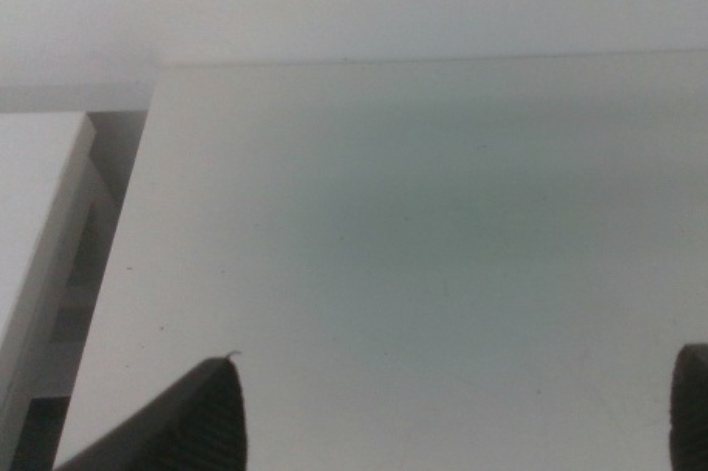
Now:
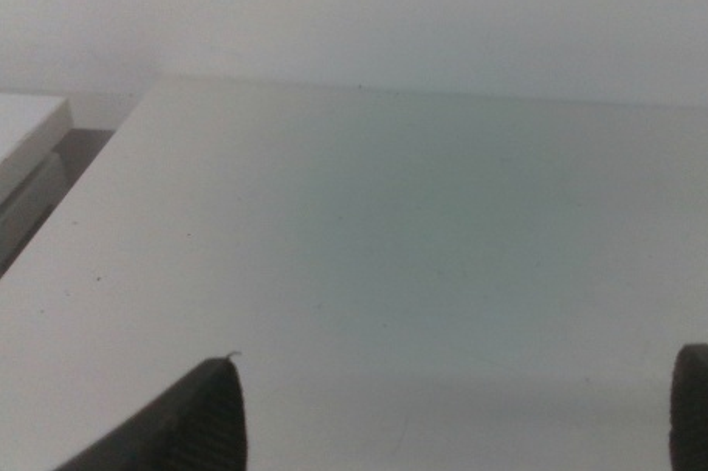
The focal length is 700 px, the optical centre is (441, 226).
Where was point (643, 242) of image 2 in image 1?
[595, 238]
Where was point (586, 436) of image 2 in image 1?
[535, 443]
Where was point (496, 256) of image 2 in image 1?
[472, 268]
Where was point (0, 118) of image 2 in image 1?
[35, 147]
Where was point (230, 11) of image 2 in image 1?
[214, 6]
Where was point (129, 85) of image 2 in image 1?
[133, 74]
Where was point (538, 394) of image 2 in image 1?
[502, 408]
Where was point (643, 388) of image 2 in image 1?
[581, 395]
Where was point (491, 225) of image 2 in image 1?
[468, 232]
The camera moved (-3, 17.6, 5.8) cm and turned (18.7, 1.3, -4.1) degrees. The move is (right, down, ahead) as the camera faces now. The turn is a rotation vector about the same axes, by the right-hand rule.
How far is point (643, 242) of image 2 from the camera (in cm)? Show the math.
Match in image 1: (595, 238)
Lens distortion: small
With the camera's turn undone = (595, 238) rotated by (-18.7, -1.3, 4.1) degrees = (578, 487)
Disparity in y = 487 - 242 = 245 px
Pixels from centre = 487 - 226 = 261 px
Depth = (focal length * move down - pixels from centre * move ahead) / disparity = (700 * 17.6 - 261 * 5.8) / 245 = (12320 - 1513.8) / 245 = 10806.2 / 245 = 44.1 cm
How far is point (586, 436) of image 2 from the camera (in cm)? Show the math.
Match in image 1: (535, 443)
Lens distortion: small
With the camera's turn undone = (535, 443) rotated by (-18.7, -1.3, 4.1) degrees = (507, 739)
Disparity in y = 739 - 436 = 303 px
Pixels from centre = 739 - 226 = 513 px
Depth = (focal length * move down - pixels from centre * move ahead) / disparity = (700 * 17.6 - 513 * 5.8) / 303 = (12320 - 2975.4) / 303 = 9344.6 / 303 = 30.8 cm
